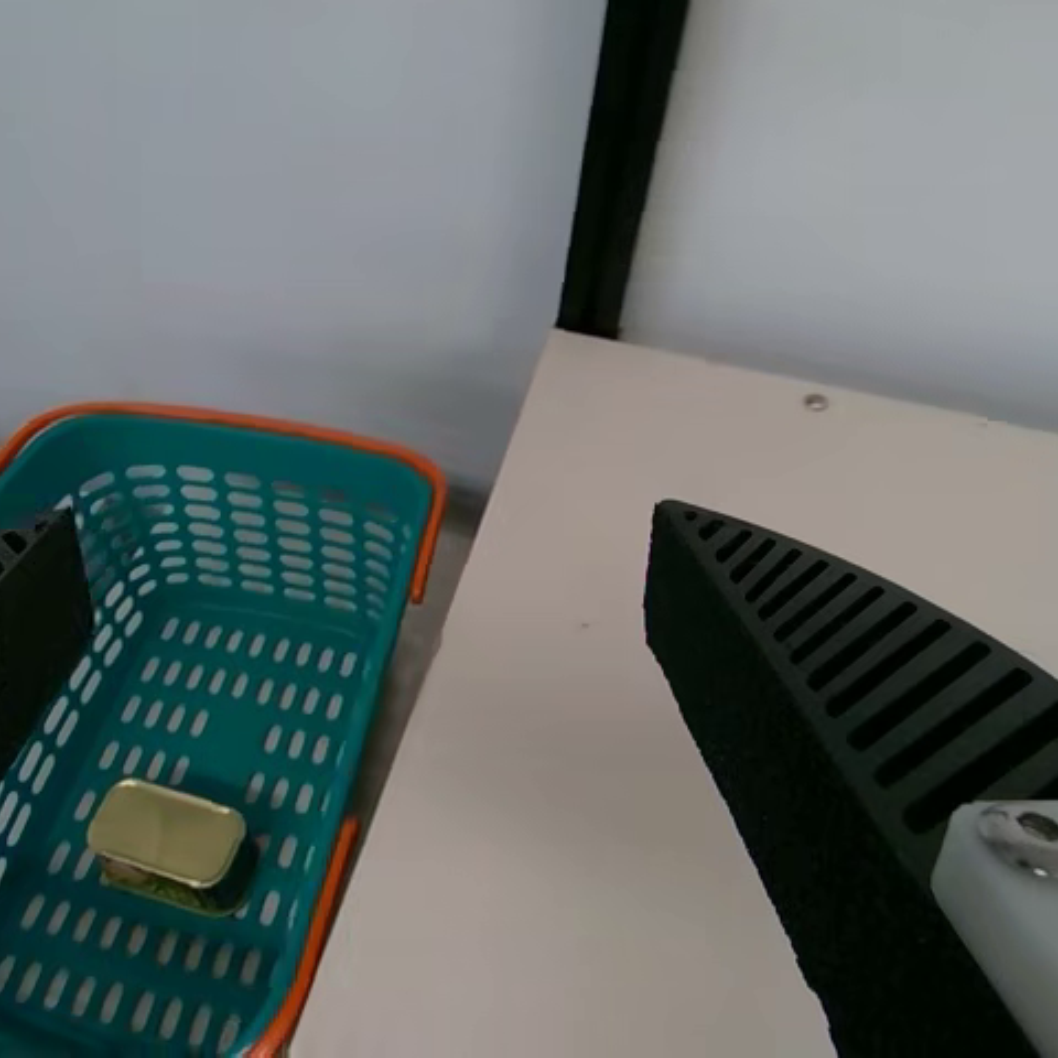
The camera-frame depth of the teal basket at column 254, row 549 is sixty-four centimetres.
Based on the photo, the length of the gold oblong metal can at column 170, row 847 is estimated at ten centimetres.
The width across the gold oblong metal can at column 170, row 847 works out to six centimetres.
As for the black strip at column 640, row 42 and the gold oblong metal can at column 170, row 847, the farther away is the gold oblong metal can.
